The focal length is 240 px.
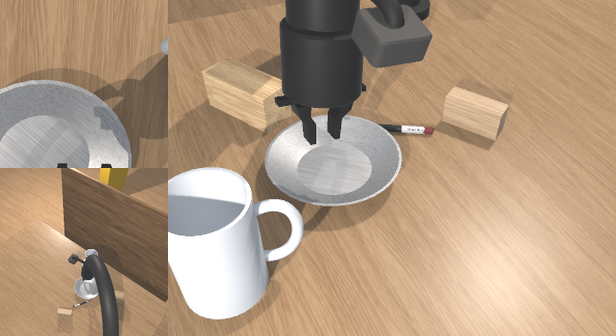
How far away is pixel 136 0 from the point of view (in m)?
0.206

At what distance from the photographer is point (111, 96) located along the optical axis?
0.700 ft

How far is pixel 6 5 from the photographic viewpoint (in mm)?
188

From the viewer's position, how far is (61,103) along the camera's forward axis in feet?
0.636
